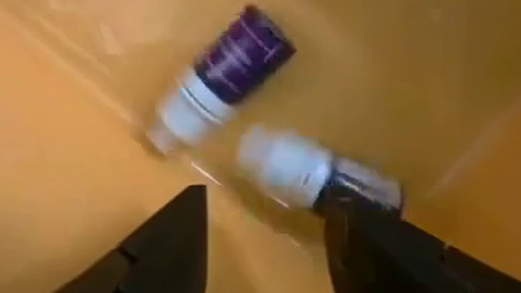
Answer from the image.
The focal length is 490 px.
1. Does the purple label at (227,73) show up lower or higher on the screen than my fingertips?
higher
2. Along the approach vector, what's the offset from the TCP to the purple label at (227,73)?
3.5cm
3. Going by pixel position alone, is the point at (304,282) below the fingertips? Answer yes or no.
yes
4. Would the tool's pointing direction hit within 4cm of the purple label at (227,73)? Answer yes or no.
yes
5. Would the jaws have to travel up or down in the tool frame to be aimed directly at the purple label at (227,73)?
up
